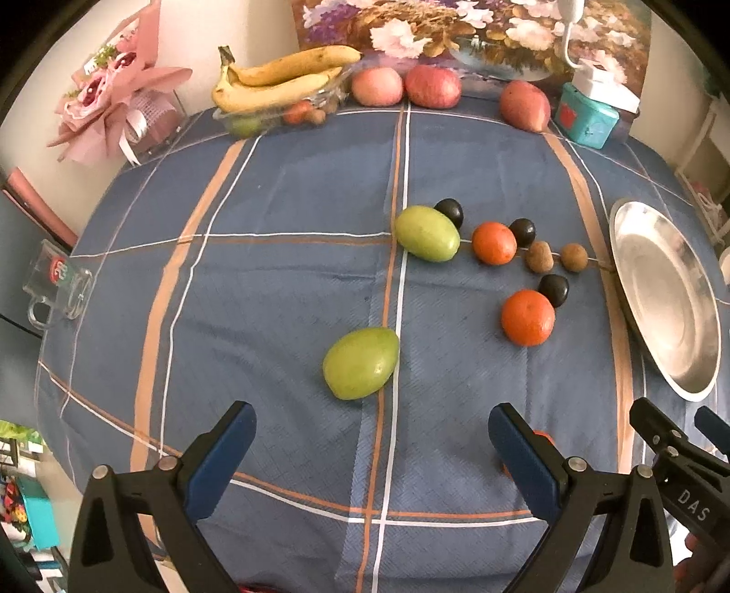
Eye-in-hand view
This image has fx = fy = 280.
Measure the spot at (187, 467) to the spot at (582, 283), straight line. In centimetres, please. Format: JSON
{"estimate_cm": 28.1}
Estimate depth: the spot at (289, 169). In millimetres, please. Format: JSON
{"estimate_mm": 263}
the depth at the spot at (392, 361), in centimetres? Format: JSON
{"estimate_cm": 16.6}
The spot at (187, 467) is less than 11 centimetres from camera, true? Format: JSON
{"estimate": true}
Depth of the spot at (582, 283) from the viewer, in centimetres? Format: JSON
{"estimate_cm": 19.1}
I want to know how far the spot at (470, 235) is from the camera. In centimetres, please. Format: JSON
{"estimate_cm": 21.5}
